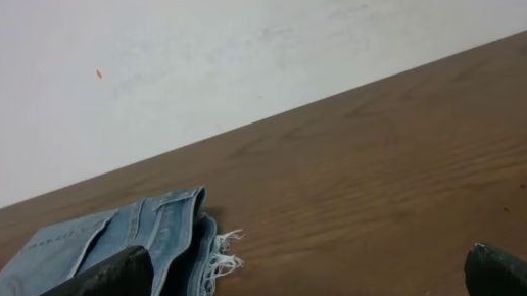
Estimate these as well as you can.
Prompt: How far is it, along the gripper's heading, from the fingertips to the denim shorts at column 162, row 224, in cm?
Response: Roughly 18.1 centimeters.

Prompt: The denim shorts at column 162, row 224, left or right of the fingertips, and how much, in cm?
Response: Maybe 14.1 centimeters to the left.

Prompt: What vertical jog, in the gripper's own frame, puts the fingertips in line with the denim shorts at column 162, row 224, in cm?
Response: Move 13.7 centimeters down.

